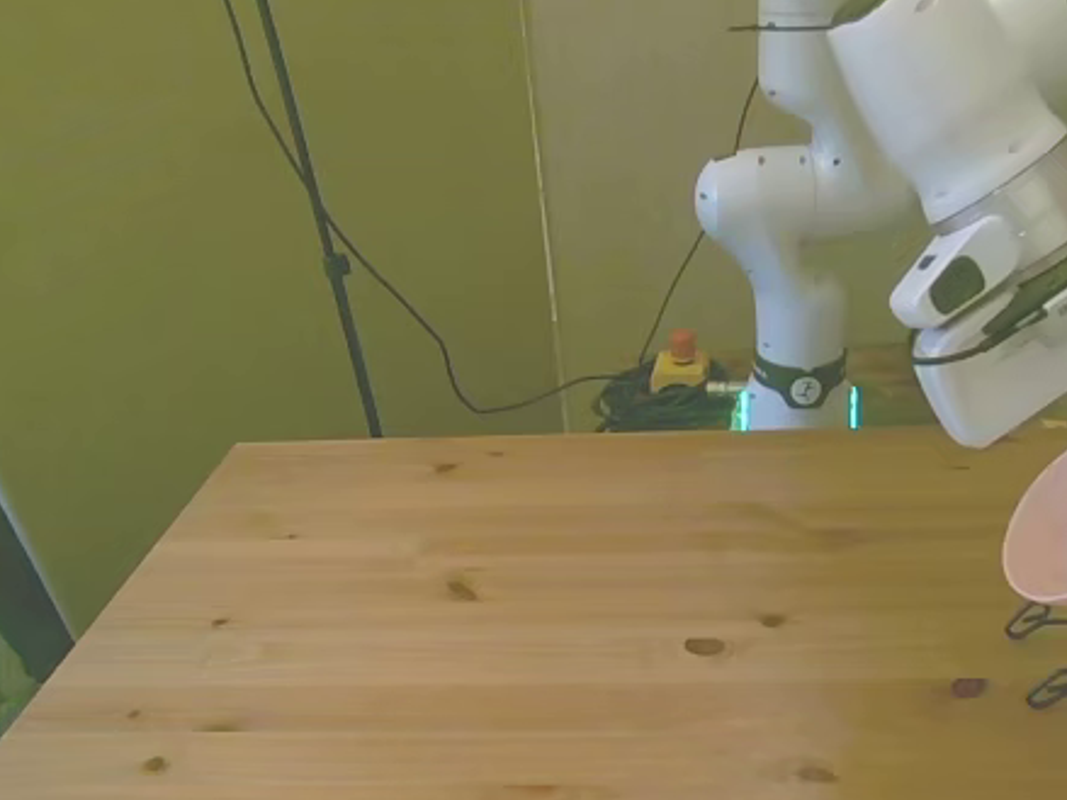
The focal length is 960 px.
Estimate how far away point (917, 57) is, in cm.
49.6
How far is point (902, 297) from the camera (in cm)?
56.3
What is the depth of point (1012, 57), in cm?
50.2
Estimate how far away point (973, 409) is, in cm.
56.1
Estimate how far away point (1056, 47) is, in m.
0.542
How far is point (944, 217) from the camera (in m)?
0.549
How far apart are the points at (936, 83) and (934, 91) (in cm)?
0.4
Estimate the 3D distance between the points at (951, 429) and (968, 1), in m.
0.227
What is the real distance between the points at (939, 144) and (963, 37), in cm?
5.2
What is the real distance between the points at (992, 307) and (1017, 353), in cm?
3.5
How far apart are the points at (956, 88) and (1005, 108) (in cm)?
2.9
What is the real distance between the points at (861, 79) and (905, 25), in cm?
3.5
